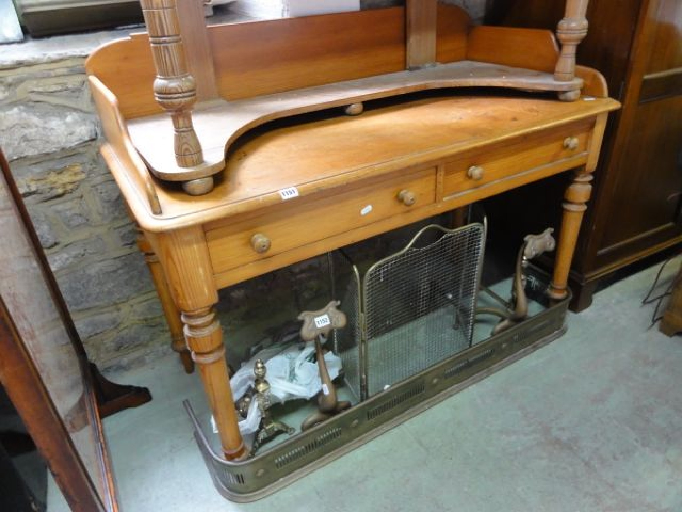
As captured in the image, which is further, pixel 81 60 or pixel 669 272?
pixel 669 272

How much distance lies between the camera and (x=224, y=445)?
1.26 metres

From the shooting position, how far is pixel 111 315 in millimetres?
1644

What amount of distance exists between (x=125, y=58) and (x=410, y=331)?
123 centimetres

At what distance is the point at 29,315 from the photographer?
1019mm

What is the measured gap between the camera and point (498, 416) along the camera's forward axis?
152 centimetres

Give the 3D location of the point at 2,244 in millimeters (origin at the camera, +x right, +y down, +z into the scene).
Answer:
(-674, -24, 985)

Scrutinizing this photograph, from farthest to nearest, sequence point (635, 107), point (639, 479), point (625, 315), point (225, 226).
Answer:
point (625, 315), point (635, 107), point (639, 479), point (225, 226)

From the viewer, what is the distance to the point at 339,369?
1.63 metres

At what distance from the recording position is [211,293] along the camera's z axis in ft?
3.34

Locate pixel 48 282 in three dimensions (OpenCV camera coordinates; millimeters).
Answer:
(-798, 72, 1350)

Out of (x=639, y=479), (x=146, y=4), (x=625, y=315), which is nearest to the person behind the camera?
(x=146, y=4)

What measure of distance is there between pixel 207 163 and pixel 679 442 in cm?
149

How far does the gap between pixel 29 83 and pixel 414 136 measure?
1027mm

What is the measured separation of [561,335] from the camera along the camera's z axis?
182 cm

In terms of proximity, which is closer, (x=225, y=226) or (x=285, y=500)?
(x=225, y=226)

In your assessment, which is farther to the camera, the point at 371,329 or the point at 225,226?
the point at 371,329

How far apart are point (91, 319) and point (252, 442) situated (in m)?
0.67

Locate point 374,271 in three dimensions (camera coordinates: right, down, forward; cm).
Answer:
(9, 4, 137)

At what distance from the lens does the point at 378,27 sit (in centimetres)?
162

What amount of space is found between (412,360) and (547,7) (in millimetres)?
1289

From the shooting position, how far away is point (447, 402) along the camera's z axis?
158 cm

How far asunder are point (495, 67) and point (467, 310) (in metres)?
0.84
